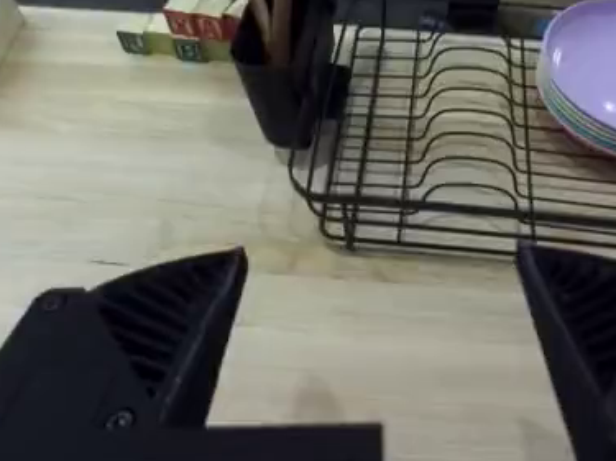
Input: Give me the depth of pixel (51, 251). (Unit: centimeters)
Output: 52.5 centimeters
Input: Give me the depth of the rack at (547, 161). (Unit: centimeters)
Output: 53.5 centimeters
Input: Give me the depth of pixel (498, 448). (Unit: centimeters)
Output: 40.8 centimeters
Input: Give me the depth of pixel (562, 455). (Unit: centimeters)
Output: 40.2 centimeters
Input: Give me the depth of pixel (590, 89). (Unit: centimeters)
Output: 51.2 centimeters
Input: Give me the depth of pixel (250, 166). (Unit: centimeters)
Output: 55.8 centimeters
